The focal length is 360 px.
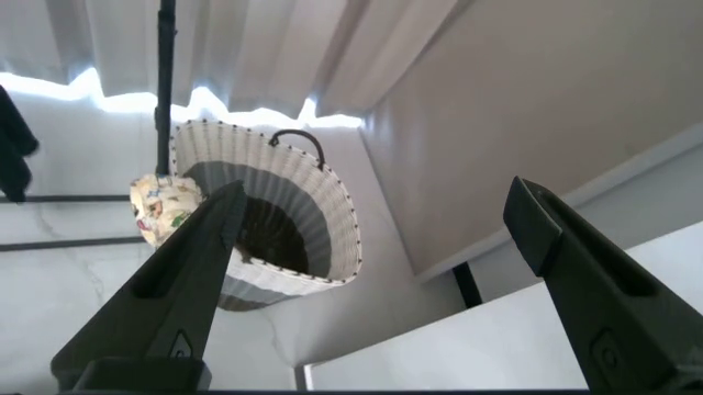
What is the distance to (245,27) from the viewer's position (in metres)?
1.031

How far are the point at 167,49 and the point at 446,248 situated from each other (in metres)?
1.083

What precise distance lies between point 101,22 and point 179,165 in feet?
1.421

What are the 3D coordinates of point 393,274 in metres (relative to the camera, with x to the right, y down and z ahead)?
(0.182, 0.304, 1.382)

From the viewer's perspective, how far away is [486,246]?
1.184 m

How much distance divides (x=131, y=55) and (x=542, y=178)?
121.7 cm

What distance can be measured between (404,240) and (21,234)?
1238 millimetres

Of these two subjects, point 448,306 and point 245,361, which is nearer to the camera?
point 245,361

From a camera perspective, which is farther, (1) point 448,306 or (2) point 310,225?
(1) point 448,306

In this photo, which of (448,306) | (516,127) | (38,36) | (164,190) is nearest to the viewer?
(164,190)

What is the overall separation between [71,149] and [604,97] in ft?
4.997

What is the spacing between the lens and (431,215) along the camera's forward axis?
1.377 meters

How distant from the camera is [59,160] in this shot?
1048 millimetres

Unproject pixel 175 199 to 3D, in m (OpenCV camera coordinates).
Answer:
(-0.320, 0.005, 0.661)

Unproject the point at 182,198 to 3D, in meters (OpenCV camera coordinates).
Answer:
(-0.312, 0.003, 0.674)

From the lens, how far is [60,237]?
970 mm

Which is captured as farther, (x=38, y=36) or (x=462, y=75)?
(x=462, y=75)

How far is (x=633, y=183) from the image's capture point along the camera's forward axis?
873 millimetres

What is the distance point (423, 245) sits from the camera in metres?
1.409

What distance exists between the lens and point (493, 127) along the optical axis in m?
1.171

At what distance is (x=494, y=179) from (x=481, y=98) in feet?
0.934

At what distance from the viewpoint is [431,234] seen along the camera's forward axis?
137.7cm

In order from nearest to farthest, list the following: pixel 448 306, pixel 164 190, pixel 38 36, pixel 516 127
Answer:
pixel 164 190 < pixel 38 36 < pixel 516 127 < pixel 448 306
